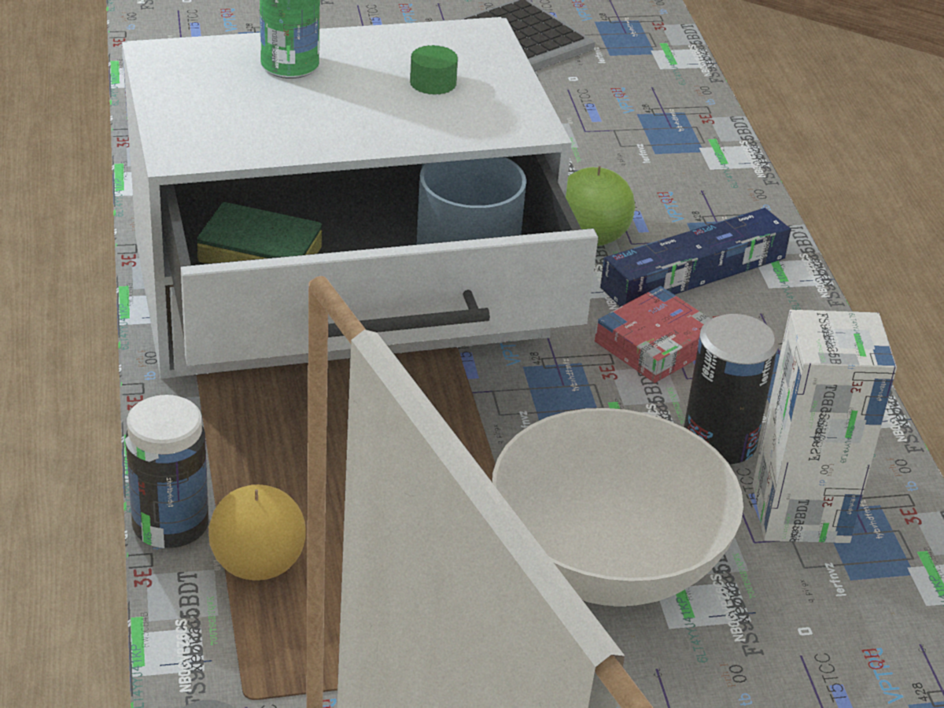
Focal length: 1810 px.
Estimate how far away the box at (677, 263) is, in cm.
186.5
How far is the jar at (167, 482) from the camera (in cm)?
148.8
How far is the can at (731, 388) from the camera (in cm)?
152.4
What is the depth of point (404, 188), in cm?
167.6
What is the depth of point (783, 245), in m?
1.810
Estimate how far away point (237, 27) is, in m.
2.126
